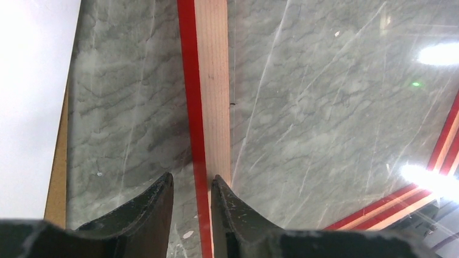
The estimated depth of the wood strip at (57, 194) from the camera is 13.3 centimetres.
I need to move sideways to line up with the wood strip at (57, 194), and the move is 6.7 centimetres left.
